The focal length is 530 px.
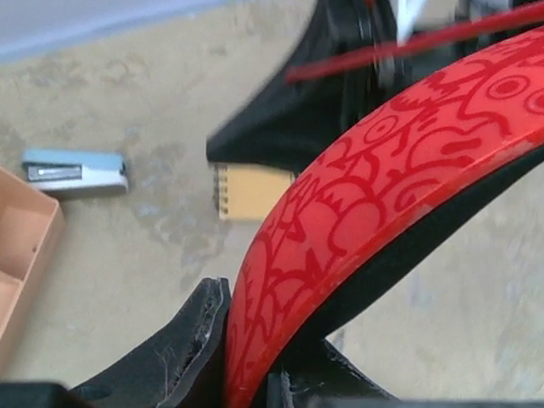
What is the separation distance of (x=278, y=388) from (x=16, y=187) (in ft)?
1.57

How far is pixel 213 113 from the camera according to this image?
63.4 centimetres

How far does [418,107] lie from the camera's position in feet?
0.28

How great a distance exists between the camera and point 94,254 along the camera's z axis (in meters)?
0.53

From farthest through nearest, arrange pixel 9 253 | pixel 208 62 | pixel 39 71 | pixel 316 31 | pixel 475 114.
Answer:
pixel 208 62 > pixel 39 71 > pixel 9 253 > pixel 316 31 > pixel 475 114

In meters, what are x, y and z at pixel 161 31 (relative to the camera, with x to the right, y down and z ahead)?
(-0.141, -0.220, 0.679)

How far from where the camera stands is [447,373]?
0.54 meters

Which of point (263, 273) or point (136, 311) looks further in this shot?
point (136, 311)

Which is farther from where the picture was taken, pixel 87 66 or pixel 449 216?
pixel 87 66

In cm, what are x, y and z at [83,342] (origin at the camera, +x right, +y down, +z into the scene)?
(-17.5, 12.9, 49.5)

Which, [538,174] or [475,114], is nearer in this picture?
[475,114]

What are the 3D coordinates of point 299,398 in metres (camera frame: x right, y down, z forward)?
(0.004, 0.027, 0.073)

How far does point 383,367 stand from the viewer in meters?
0.53

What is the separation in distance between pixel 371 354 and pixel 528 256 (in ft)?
0.78

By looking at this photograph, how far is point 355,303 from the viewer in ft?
0.29

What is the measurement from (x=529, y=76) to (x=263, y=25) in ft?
2.22

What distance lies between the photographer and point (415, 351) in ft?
1.79

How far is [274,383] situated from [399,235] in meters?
0.03

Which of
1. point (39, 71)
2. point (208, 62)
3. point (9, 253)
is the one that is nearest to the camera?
point (9, 253)

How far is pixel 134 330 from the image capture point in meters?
0.51

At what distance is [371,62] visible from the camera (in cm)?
23.9

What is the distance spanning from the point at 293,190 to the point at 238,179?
1.616ft
